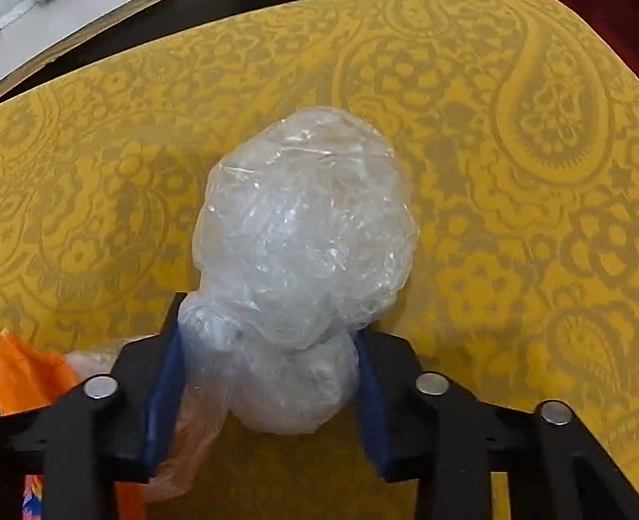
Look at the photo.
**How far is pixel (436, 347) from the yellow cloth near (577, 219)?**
6.9 cm

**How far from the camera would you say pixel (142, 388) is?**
8.0 cm

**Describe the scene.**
A black gripper with blue pads holds a crumpled bundle of clear plastic above a yellow surface with a paisley and floral pattern. Something orange and crinkled lies at the lower left, partly behind the gripper.

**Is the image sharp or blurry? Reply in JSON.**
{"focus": "slightly soft, but the main objects are clear"}

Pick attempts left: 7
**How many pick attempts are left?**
7 attempts

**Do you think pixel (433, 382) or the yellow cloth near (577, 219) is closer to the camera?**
pixel (433, 382)

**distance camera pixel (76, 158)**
17.6 cm

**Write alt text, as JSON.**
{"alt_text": "Two black gripper fingers with blue pads pinching a bundle of crumpled clear plastic over a yellow paisley-patterned surface"}

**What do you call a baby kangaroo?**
A joey

